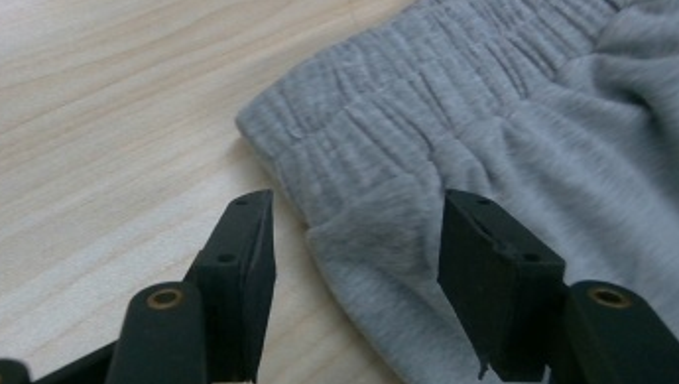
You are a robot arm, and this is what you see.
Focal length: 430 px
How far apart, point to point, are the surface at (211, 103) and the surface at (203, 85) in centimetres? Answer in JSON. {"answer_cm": 0.8}
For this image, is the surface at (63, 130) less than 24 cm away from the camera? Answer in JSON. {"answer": true}
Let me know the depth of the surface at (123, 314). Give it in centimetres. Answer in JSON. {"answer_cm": 12.3}
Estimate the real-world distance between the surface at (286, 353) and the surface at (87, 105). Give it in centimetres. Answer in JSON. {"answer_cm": 10.4}
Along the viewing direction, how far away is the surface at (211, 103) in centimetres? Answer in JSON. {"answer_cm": 15.1}
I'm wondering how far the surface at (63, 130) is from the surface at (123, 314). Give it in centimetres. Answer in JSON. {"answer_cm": 6.2}
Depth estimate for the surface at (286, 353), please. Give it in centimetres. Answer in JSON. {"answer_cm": 13.3}
